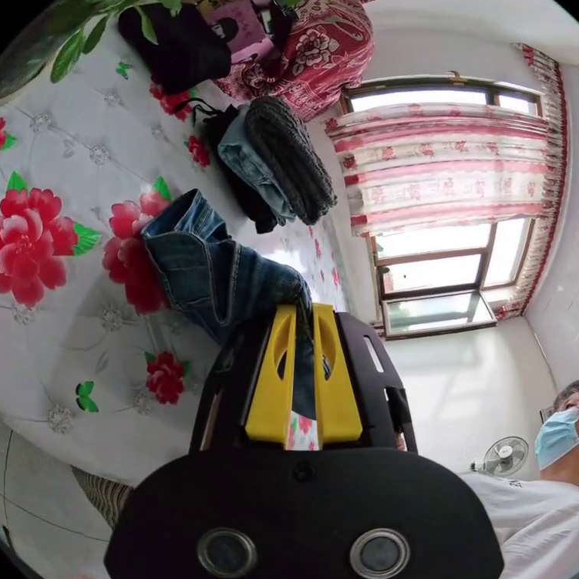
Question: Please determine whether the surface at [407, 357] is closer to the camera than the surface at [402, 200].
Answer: No

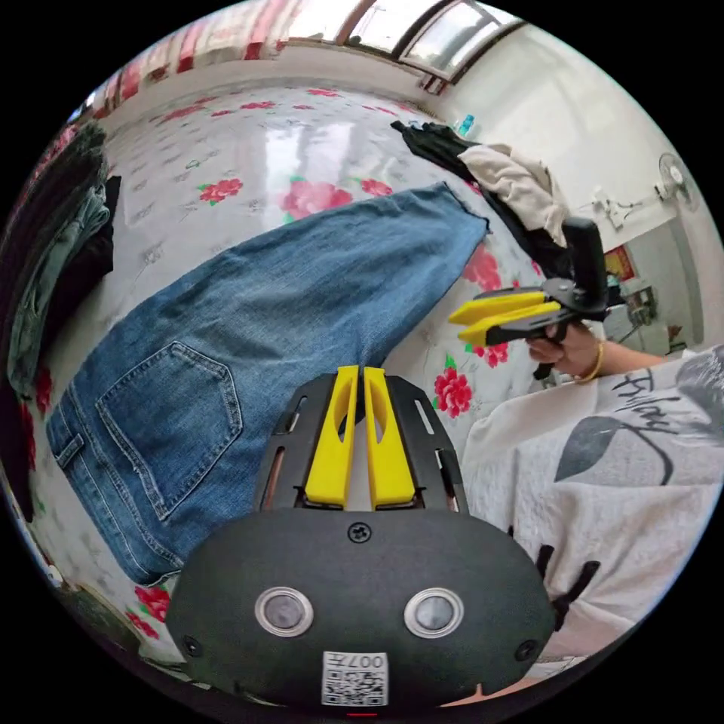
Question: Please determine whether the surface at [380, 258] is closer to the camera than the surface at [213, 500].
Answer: No

